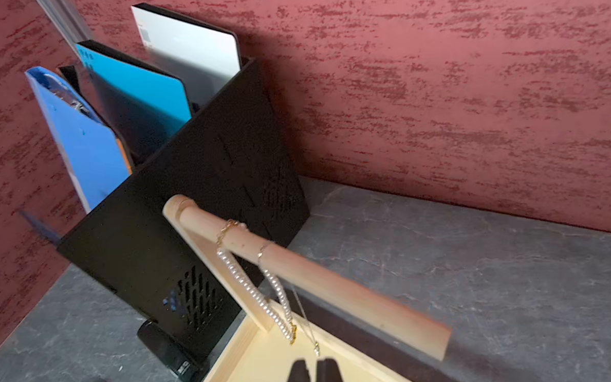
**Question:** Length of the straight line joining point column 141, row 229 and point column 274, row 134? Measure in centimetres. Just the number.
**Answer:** 19.1

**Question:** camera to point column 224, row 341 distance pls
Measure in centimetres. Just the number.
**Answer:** 48.3

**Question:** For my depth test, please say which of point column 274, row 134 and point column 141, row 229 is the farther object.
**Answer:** point column 274, row 134

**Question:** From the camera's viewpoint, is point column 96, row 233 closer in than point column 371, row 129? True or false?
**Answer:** True.

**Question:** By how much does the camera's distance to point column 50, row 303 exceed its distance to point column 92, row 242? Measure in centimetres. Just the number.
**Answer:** 31.0

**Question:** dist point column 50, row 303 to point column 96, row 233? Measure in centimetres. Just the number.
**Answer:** 43.1

